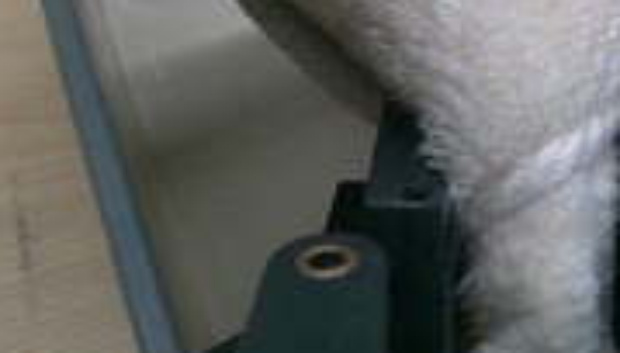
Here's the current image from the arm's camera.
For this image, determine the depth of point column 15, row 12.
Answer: 25.2cm
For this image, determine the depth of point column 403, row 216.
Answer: 7.6cm
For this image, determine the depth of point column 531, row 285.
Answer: 8.3cm
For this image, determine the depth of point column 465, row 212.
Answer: 8.5cm
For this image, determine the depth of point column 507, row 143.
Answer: 8.3cm
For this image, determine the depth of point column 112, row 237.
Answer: 11.5cm
